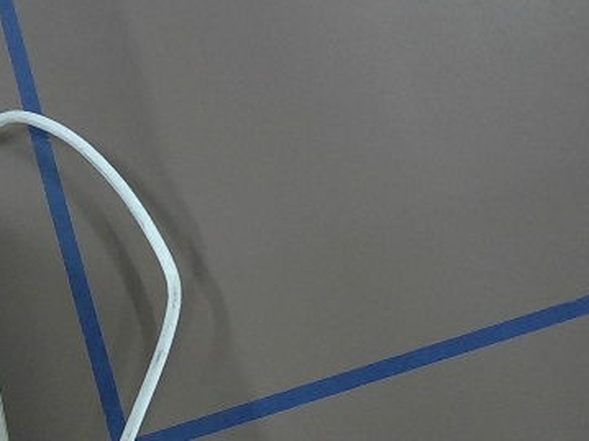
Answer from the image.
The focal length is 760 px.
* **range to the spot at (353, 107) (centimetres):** 46.8
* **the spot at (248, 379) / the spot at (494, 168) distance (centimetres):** 19.4
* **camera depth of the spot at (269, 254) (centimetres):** 44.4
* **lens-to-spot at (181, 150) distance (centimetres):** 45.3
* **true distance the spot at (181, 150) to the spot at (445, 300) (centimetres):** 17.9
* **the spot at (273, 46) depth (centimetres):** 47.2
